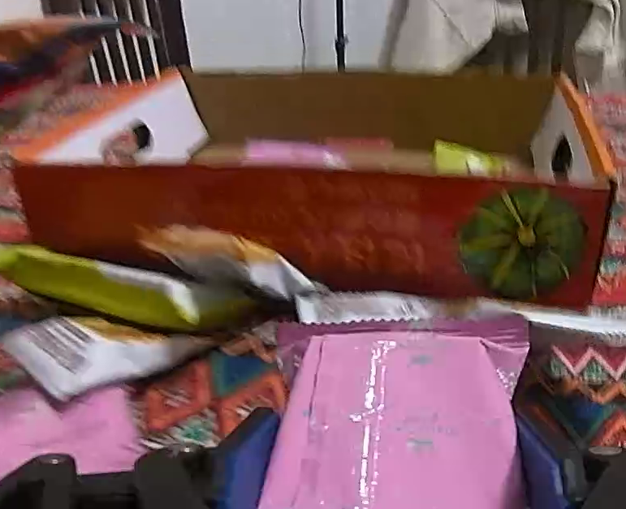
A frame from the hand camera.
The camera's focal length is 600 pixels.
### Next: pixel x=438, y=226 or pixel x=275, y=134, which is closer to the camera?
pixel x=438, y=226

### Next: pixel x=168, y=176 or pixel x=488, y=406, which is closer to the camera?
pixel x=488, y=406

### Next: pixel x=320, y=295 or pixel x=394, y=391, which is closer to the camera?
pixel x=394, y=391

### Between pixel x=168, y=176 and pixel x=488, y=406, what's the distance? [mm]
215 mm

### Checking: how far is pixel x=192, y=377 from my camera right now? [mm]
257 mm

